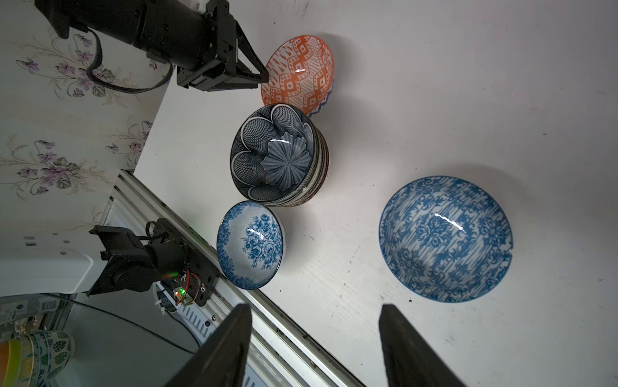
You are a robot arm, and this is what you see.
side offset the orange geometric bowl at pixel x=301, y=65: left: 0.7 inches
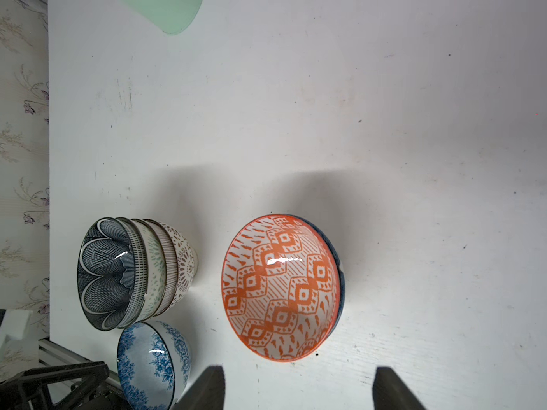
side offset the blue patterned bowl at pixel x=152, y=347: left: 8.2 inches
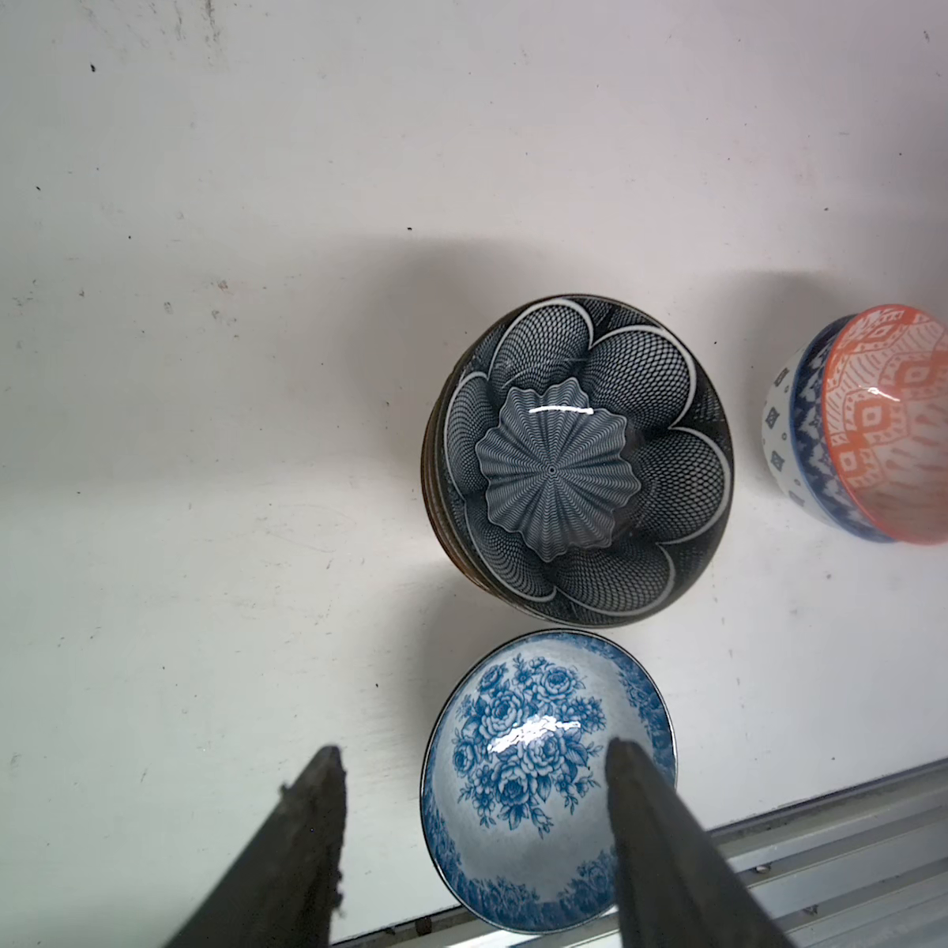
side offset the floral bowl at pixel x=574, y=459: right: 1.6 inches
